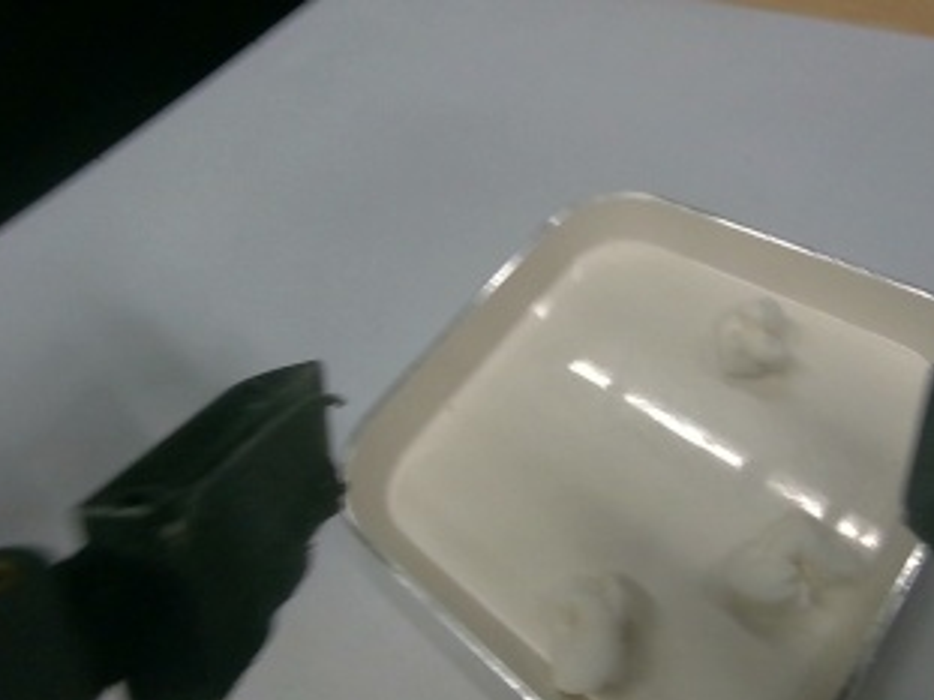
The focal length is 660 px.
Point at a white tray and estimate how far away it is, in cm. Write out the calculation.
Position in the image: (563, 455)
Opposite edges: (409, 373), (911, 574)
Size in the image = √((911 − 409)² + (574 − 373)²) = 541 px
Actual size ≈ 15.2 cm
Distance = focal length × actual size / size in the image = 660 × 15.2 / 541 = 18.5 cm
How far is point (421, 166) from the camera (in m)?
0.31
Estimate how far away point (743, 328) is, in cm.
20.6
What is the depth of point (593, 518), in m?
0.19
